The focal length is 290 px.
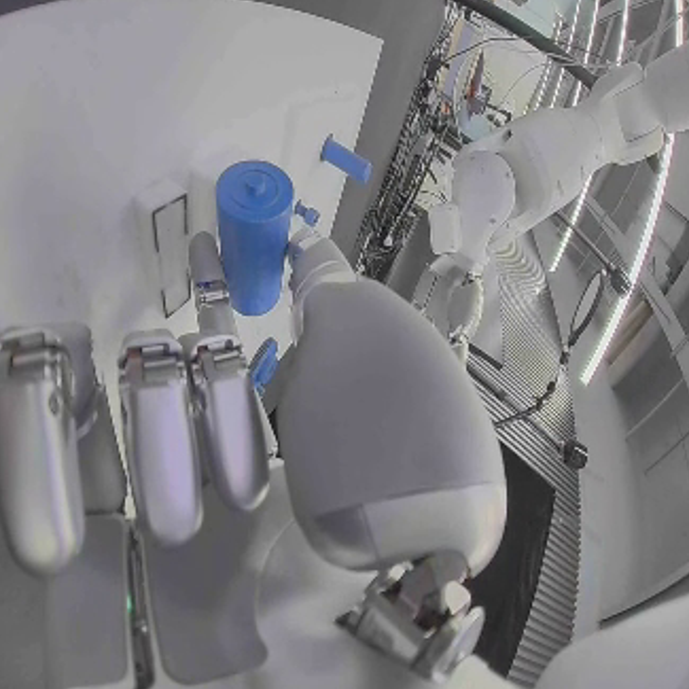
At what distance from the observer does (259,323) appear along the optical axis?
0.289 m

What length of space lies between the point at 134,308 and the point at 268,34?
13.4cm

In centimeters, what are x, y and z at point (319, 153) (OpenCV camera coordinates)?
(-1.8, -13.0, 22.0)

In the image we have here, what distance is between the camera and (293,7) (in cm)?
11.0

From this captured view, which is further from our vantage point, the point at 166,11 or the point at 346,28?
the point at 346,28

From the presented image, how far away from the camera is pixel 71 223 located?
0.066 m

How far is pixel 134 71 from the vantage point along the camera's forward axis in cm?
6.1

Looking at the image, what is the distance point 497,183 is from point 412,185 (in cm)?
47.1

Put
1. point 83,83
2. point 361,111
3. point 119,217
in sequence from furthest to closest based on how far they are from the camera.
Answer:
point 361,111 > point 119,217 > point 83,83

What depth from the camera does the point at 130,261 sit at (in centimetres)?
10.1

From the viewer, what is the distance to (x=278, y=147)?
0.164m

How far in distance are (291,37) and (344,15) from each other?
0.072m

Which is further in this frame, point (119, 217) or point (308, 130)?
point (308, 130)

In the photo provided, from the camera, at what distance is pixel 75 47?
0.038m

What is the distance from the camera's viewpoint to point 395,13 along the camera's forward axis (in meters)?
0.227

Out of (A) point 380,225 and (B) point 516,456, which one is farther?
(B) point 516,456

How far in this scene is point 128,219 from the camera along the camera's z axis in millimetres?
90

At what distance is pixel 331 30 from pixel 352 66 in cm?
5.9

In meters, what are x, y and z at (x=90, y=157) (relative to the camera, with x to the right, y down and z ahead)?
(-0.085, -0.049, 0.062)

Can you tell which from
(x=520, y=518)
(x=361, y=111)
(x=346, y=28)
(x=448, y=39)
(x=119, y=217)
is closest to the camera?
(x=119, y=217)

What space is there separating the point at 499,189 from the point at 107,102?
0.351 m

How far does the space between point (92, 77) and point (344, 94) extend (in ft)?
0.699

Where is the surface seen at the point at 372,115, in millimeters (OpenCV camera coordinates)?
(44, -229, 316)
